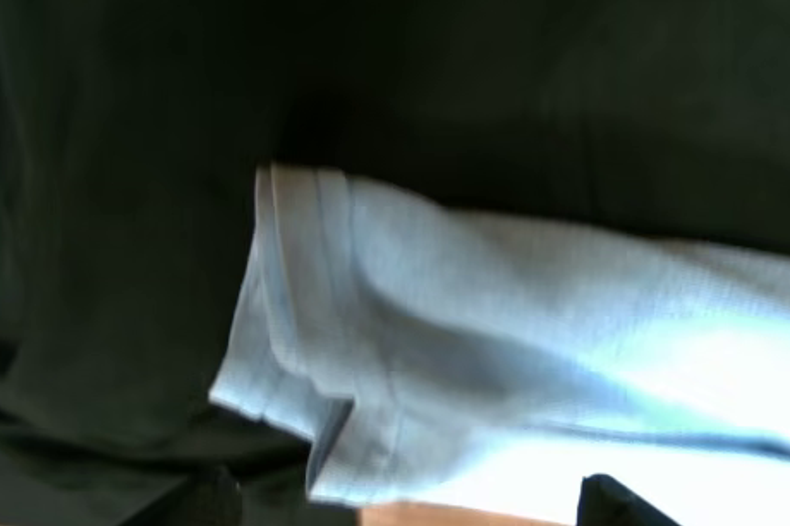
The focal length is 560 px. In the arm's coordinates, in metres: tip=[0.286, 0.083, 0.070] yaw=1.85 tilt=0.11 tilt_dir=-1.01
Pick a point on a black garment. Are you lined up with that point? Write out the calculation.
Black garment: at (725, 114)
Spot straight below the gripper: (430, 316)
Gap right in the image: about 0.065 m
Gap up in the image: about 0.052 m
Image right, in the arm's axes = (cos(yaw), sin(yaw)) = (cos(1.85), sin(1.85)) = (-0.276, 0.961)
Image up, in the arm's axes = (-sin(yaw), cos(yaw)) = (-0.961, -0.276)
Move = gap right * image right + gap up * image up = 0.065 * (-0.276, 0.961) + 0.052 * (-0.961, -0.276) = (-0.068, 0.048) m
Target = tip + move = (0.286, 0.083) + (-0.068, 0.048) = (0.218, 0.131) m
Distance to move = sqrt((-0.068)^2 + 0.048^2) = 0.083 m
Lined up (within 0.02 m)? 0.083 >= 0.02, so no
